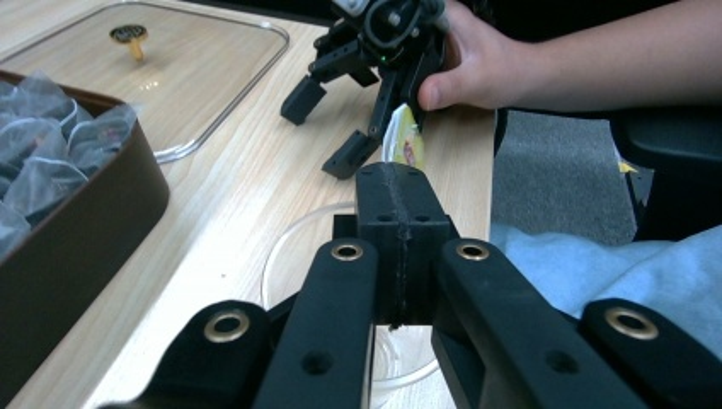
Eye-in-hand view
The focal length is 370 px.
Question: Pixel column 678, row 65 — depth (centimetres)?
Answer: 28.4 cm

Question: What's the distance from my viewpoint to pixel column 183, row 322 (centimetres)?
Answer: 21.0 cm

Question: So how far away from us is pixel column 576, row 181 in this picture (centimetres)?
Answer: 114.2 cm

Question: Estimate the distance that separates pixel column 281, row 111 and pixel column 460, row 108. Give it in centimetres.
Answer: 17.5 cm

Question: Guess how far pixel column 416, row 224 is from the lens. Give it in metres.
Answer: 0.089 m

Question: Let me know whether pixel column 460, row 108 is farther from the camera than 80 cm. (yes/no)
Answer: no

